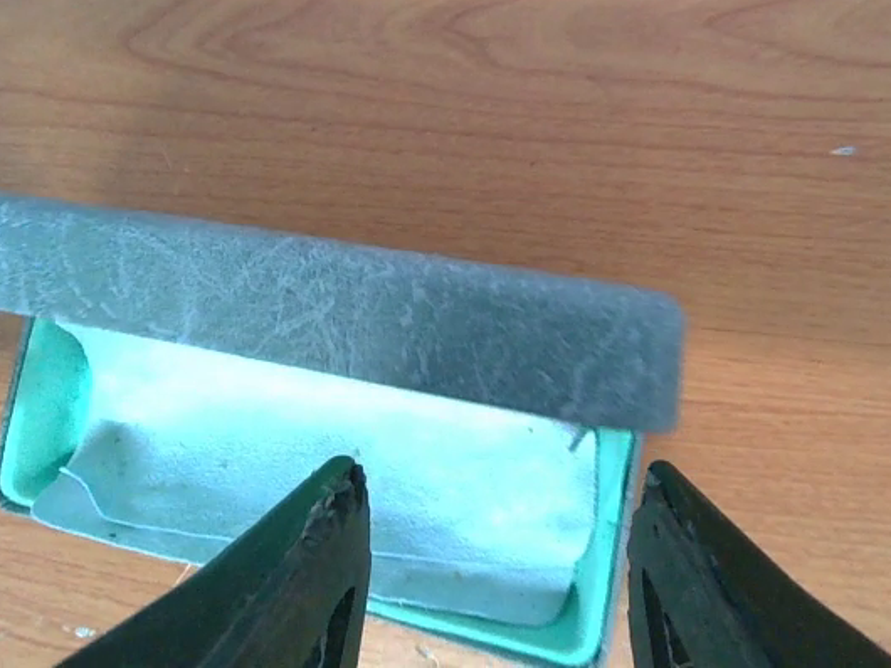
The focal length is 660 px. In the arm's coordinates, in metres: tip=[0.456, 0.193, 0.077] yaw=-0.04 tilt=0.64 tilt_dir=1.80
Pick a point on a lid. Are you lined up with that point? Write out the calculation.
Lid: at (557, 347)
Spot straight below the gripper: (554, 432)
Gap right in the picture ~ 0.011 m
Gap up in the picture ~ 0.020 m
Picture right, in the arm's axes = (cos(yaw), sin(yaw)) = (cos(-0.04), sin(-0.04)) = (0.999, -0.040)
Picture up, in the arm's axes = (-sin(yaw), cos(yaw)) = (0.040, 0.999)
Move = gap right * picture right + gap up * picture up = 0.011 * (0.999, -0.040) + 0.020 * (0.040, 0.999) = (0.012, 0.020) m
New position = tip + move = (0.456, 0.193) + (0.012, 0.020) = (0.468, 0.213) m
Length of the move = sqrt(0.012**2 + 0.020**2) = 0.023 m
Lined up (within 0.02 m)? 0.023 >= 0.02, so no
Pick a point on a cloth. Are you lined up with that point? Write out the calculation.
Cloth: at (199, 440)
Spot straight below the gripper: (554, 432)
Gap right in the picture ~ -0.094 m
Gap up in the picture ~ -0.004 m
Picture right, in the arm's axes = (cos(yaw), sin(yaw)) = (cos(-0.04), sin(-0.04)) = (0.999, -0.040)
Picture up, in the arm's axes = (-sin(yaw), cos(yaw)) = (0.040, 0.999)
Move = gap right * picture right + gap up * picture up = -0.094 * (0.999, -0.040) + (-0.004) * (0.040, 0.999) = (-0.094, 0.000) m
New position = tip + move = (0.456, 0.193) + (-0.094, 0.000) = (0.362, 0.193) m
Length of the move = sqrt((-0.094)**2 + 0.000**2) = 0.094 m
Lined up (within 0.02 m)? 0.094 >= 0.02, so no
